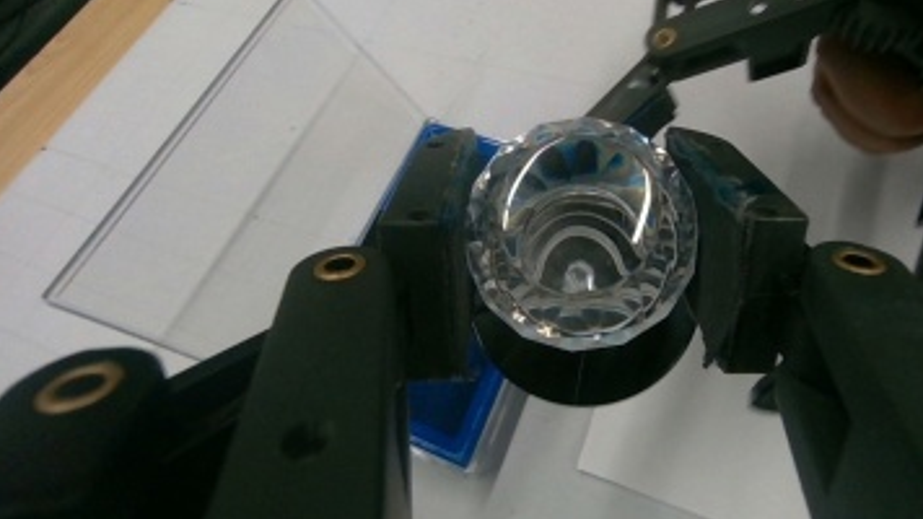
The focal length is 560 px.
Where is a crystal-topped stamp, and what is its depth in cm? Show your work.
Position in the image: (582, 242)
Edge pixels: (582, 118), (582, 349)
Span in the image = 349 - 118 = 231 px
Actual span ≈ 4.1 cm
Depth = focal length * actual span / span in the image = 560 * 4.1 / 231 = 9.9 cm
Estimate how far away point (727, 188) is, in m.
0.089
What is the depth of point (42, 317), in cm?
26.6
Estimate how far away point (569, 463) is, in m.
0.209
